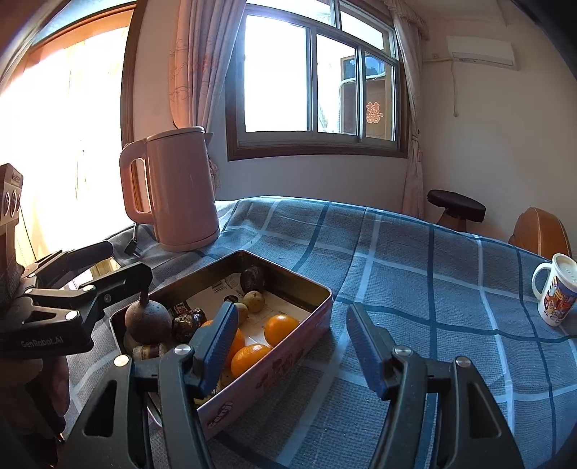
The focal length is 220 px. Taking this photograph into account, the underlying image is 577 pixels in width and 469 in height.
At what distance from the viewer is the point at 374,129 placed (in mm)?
1777

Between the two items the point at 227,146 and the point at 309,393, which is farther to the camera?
the point at 227,146

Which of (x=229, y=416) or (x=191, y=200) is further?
(x=191, y=200)

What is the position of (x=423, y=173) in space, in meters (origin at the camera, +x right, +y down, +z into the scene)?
(1.520, -0.859, 2.097)

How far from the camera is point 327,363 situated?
0.192 meters

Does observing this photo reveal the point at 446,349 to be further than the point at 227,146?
No

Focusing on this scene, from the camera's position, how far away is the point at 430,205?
2076mm

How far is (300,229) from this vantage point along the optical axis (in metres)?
0.414

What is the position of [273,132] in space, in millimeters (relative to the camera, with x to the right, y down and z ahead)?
(-104, -711, 1221)

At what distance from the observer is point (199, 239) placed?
405 millimetres

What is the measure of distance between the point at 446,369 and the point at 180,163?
434 mm

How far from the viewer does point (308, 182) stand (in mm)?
1435

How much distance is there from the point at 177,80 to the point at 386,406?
1.225 metres

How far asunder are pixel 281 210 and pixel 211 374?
0.395 meters

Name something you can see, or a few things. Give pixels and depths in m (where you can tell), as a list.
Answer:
- pink kettle (177, 191): 0.361 m
- printed mug (555, 292)
- dark round fruit (252, 277): 0.273 m
- pink metal tin (274, 375): 0.166 m
- large brown pear-like fruit (148, 321): 0.170 m

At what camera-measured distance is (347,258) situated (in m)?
0.352

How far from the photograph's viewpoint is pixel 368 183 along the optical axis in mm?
1797
